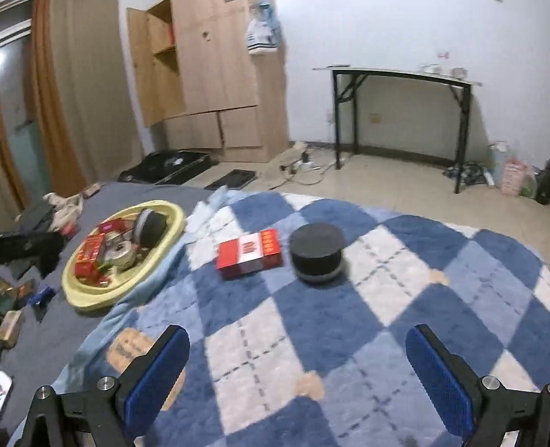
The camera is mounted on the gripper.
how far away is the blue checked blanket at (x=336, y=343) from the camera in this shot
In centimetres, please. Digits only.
26.8
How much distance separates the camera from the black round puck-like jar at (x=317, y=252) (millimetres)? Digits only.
330
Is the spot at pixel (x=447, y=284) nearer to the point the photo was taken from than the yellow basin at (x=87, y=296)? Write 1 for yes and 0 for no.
1
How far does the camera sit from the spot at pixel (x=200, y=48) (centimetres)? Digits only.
170.3
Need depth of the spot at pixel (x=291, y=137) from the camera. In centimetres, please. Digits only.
229.2
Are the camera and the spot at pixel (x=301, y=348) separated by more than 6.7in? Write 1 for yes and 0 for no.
1
